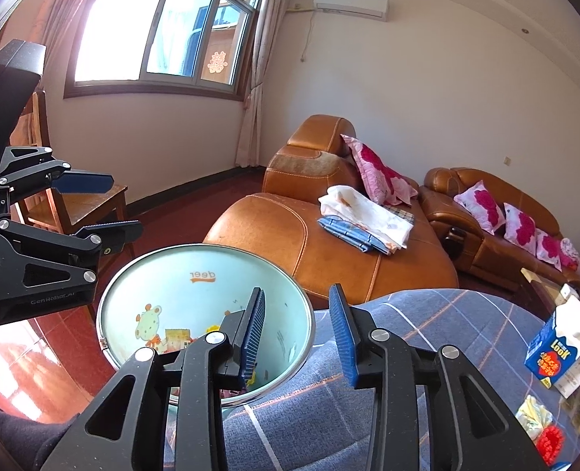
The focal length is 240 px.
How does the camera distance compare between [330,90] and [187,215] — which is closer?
[187,215]

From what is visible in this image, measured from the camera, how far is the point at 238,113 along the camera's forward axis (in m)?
2.207

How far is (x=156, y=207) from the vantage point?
65.10 inches

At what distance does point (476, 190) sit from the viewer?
5.437 feet

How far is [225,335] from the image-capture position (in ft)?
0.260

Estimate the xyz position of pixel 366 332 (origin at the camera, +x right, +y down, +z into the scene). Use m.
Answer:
(0.029, 0.037, 0.082)

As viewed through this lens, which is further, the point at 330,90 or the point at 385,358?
the point at 330,90

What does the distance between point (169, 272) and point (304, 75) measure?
103.57 inches

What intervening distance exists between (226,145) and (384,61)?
1901mm

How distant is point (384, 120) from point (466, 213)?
4.196 feet

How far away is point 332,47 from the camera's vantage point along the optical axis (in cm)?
197.2

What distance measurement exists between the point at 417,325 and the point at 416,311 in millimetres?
23

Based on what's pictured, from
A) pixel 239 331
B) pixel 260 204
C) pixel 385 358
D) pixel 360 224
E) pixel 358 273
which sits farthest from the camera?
pixel 260 204

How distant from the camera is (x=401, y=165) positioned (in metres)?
2.258

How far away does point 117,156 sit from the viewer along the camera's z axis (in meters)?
1.157

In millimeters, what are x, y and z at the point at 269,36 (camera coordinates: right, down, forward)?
(-223, -2069, 1849)

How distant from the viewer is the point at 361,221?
2.937 ft

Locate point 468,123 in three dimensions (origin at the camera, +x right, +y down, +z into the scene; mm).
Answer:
(1881, -1180, 1803)

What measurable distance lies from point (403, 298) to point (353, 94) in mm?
2485

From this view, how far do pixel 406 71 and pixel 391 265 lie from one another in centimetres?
226.8

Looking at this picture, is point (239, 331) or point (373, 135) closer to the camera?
point (239, 331)

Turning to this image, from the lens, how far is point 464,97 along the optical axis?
1712 millimetres

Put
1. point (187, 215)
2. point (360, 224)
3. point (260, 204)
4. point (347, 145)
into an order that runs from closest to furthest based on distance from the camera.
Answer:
1. point (360, 224)
2. point (260, 204)
3. point (347, 145)
4. point (187, 215)
